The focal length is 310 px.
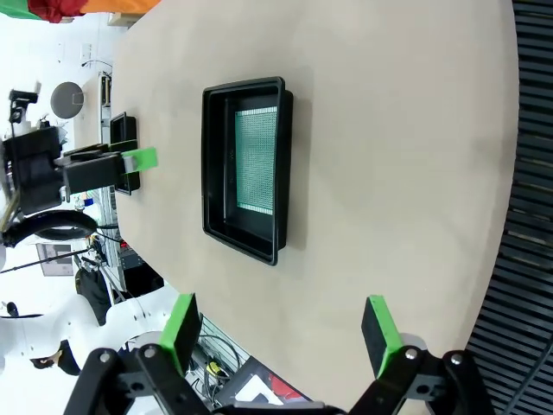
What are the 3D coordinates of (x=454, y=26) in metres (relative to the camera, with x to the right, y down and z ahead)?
(0.130, -0.138, 0.168)

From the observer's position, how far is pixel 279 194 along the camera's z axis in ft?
0.994

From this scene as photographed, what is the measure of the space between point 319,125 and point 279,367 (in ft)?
1.056

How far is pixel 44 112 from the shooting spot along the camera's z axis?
2.374 meters

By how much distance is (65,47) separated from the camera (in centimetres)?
230.9

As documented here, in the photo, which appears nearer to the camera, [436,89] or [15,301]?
[436,89]

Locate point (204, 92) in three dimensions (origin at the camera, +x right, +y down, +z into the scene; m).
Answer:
(-0.088, -0.151, 0.354)

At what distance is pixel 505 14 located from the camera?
0.448 ft

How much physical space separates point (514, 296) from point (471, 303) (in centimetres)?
4.5

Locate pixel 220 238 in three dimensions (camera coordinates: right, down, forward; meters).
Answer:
(-0.070, 0.029, 0.386)

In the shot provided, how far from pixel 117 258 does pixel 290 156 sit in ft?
6.010

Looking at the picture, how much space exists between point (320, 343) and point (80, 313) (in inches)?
28.34

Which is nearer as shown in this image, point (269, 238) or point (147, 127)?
point (269, 238)

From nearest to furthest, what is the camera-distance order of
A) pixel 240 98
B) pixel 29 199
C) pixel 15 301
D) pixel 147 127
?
pixel 29 199, pixel 240 98, pixel 147 127, pixel 15 301

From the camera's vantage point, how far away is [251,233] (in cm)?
38.5

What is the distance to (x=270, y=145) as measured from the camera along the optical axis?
0.331m

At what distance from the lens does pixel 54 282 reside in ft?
7.973

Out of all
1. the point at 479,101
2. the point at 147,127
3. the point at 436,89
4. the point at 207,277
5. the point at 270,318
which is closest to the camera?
the point at 479,101

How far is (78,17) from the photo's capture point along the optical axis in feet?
7.464

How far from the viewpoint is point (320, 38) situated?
0.256m

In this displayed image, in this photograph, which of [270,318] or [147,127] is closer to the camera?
[270,318]

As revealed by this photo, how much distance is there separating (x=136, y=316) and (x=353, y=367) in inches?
27.45

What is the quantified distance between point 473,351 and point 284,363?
265 millimetres
